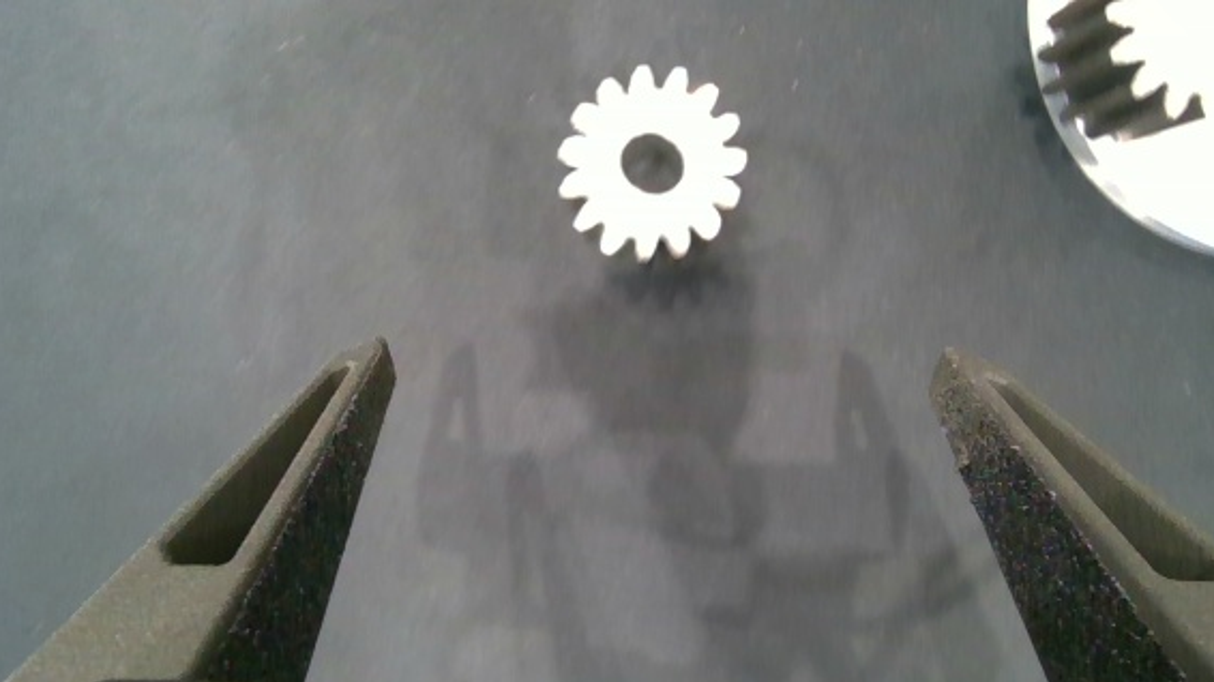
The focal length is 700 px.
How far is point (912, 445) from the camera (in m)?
0.19
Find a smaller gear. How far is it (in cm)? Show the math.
Pixel: (650, 159)
Edges: (646, 67), (657, 245)
Size in the image = √((657 - 646)² + (245 - 67)²) = 178 px
True size ≈ 4.0 cm
Distance from the camera = focal length · true size / size in the image = 700 · 4.0 / 178 = 15.7 cm
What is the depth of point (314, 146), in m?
0.18
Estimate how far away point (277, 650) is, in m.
0.08
